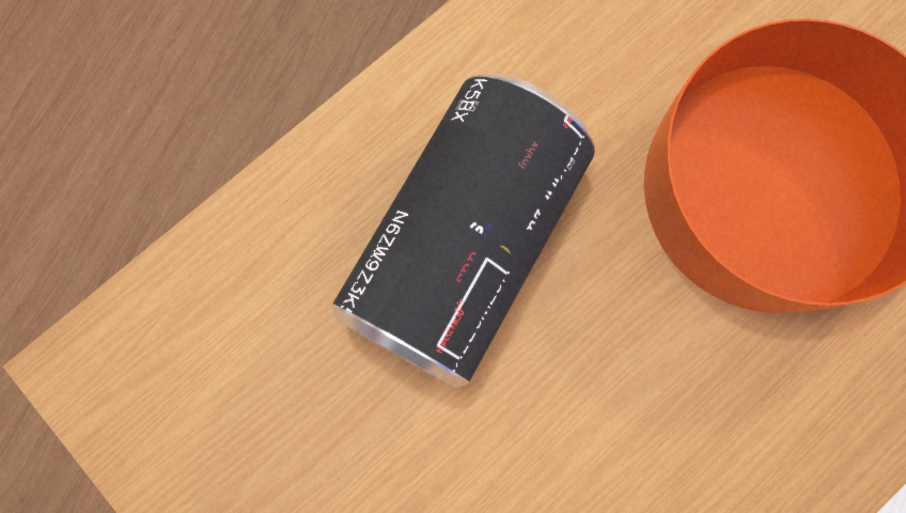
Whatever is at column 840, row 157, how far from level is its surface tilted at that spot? Approx. 0 degrees
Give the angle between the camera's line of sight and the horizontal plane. Approx. 80 degrees
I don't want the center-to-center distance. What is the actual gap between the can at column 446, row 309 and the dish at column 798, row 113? Approx. 1 inch
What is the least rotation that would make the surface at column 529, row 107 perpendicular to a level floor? Approx. 88 degrees
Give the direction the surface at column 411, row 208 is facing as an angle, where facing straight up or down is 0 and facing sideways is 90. Approx. 39 degrees
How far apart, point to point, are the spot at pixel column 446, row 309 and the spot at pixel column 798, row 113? Approx. 8 inches
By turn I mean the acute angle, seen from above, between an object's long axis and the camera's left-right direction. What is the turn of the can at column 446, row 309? Approx. 61 degrees
